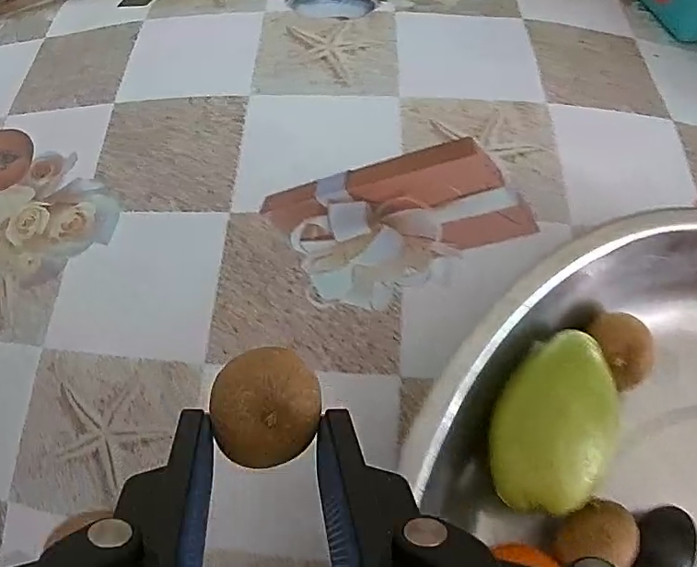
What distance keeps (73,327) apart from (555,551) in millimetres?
186

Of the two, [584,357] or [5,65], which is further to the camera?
[5,65]

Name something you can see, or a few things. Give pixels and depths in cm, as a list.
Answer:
- green mango (556, 420): 14.6 cm
- brown kiwi (266, 407): 11.4 cm

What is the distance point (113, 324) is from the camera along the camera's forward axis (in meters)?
0.198

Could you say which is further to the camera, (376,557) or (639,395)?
(639,395)

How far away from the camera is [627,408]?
178mm

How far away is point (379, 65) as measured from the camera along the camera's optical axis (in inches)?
9.79

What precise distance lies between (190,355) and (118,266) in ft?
0.164

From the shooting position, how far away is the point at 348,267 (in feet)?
0.671

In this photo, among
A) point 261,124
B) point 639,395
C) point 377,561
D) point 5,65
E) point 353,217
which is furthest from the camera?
point 5,65

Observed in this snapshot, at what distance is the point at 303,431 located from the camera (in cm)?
11.7

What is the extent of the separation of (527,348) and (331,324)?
0.222 feet

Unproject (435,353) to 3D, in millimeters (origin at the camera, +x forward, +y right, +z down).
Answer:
(190, 30, 24)

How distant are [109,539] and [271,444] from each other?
4.7 cm

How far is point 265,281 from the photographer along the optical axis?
20.4 centimetres

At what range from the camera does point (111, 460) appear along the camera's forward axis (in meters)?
0.176

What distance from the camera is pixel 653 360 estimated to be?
168 millimetres

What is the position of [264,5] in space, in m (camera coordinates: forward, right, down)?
(0.272, -0.040, -0.148)
